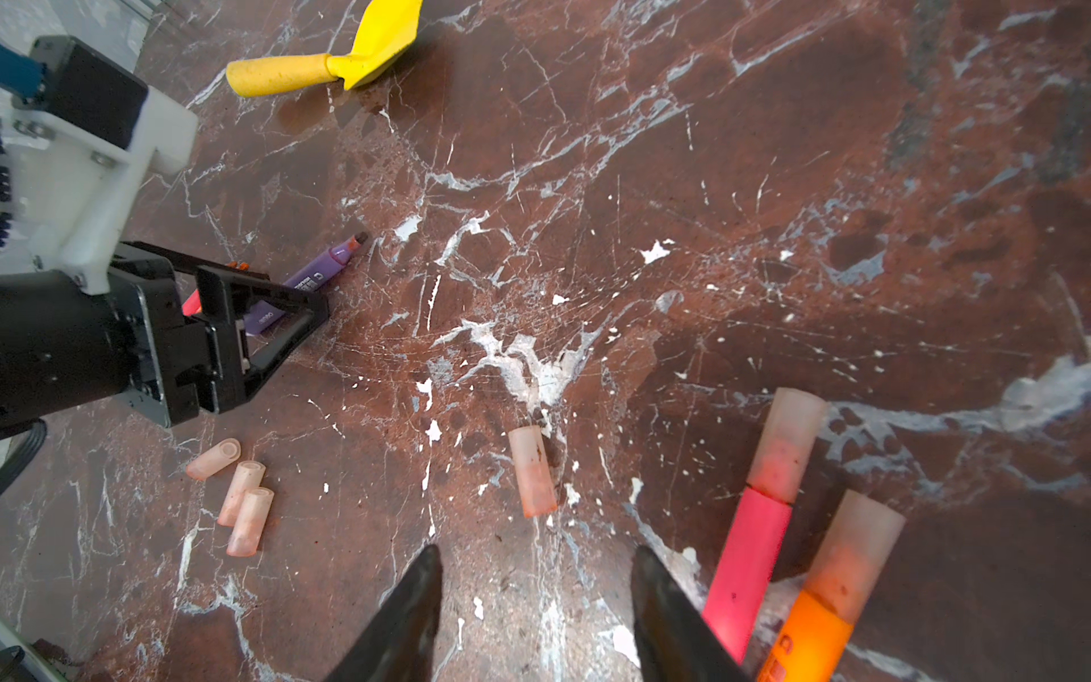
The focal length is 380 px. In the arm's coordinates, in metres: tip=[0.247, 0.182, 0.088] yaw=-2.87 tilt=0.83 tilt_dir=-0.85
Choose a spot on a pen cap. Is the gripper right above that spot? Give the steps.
Pen cap: at (858, 543)
Spot straight below the gripper: (607, 516)
Error right in the image ≈ 0.084 m
Error up in the image ≈ -0.003 m
Image right, in the arm's axes = (cos(yaw), sin(yaw)) = (cos(-2.87), sin(-2.87)) = (-0.963, -0.268)
Image up, in the arm's axes = (-sin(yaw), cos(yaw)) = (0.268, -0.963)
Move = error right × image right + error up × image up = 0.084 × (-0.963, -0.268) + (-0.003) × (0.268, -0.963) = (-0.082, -0.020) m
Goal = tip + move = (0.247, 0.182) + (-0.082, -0.020) = (0.165, 0.162) m
Length of the move = √((-0.082)² + (-0.020)²) = 0.084 m
Lined up (within 0.02 m)? 0.084 ≥ 0.02, so no
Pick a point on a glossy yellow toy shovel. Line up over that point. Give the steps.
Glossy yellow toy shovel: at (384, 34)
Spot straight below the gripper: (607, 516)
Error right in the image ≈ -0.143 m
Error up in the image ≈ 0.303 m
Image right, in the arm's axes = (cos(yaw), sin(yaw)) = (cos(-2.87), sin(-2.87)) = (-0.963, -0.268)
Image up, in the arm's axes = (-sin(yaw), cos(yaw)) = (0.268, -0.963)
Move = error right × image right + error up × image up = -0.143 × (-0.963, -0.268) + 0.303 × (0.268, -0.963) = (0.219, -0.253) m
Goal = tip + move = (0.247, 0.182) + (0.219, -0.253) = (0.466, -0.071) m
Length of the move = √(0.219² + (-0.253)²) = 0.335 m
Lined up before the move (within 0.02 m)? 0.335 ≥ 0.02, so no
